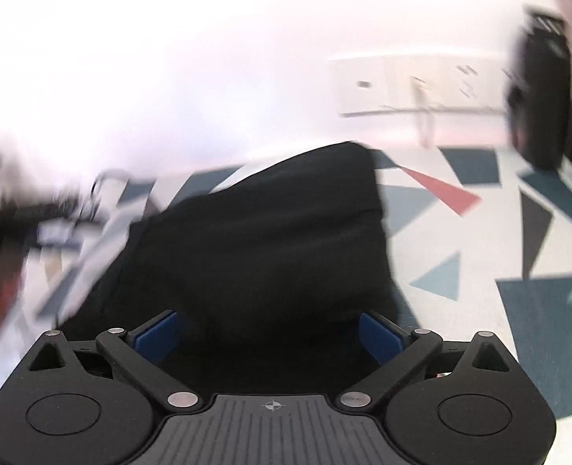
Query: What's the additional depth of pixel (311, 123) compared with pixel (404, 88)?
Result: 0.072 m.
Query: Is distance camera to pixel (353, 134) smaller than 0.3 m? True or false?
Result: False.
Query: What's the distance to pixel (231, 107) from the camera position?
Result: 0.461 m.
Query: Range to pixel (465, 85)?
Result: 0.351 m.
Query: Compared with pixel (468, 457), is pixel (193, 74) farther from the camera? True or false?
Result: True.
